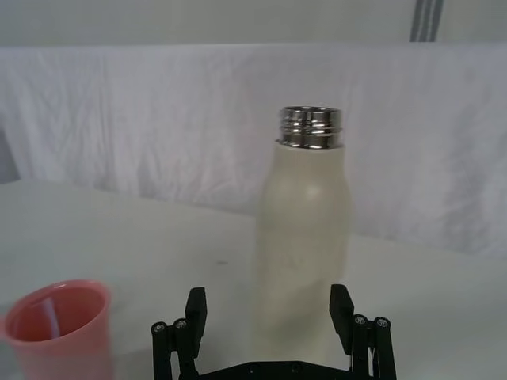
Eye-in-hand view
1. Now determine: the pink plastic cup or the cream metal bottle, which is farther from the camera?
The pink plastic cup.
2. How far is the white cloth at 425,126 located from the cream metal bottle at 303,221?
Around 16.3 inches.
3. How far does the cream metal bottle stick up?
Around 8.9 inches.
